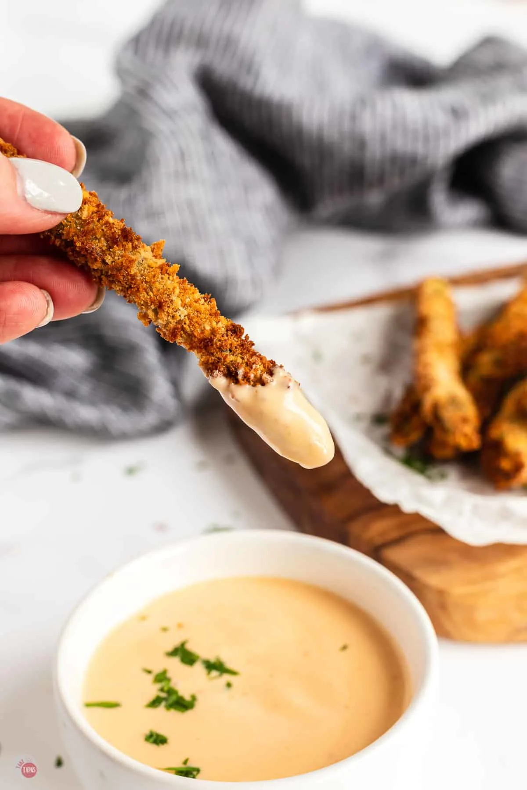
depth of the fried asparagus spear at (x=442, y=372) ... 0.46 meters
dist the creamy dipping sauce at (x=273, y=691) to the fried asparagus spear at (x=442, y=372) ... 0.17 meters
range to the creamy dipping sauce at (x=273, y=691) ... 0.32 meters
the creamy dipping sauce at (x=273, y=691) estimated length ... 0.08 meters
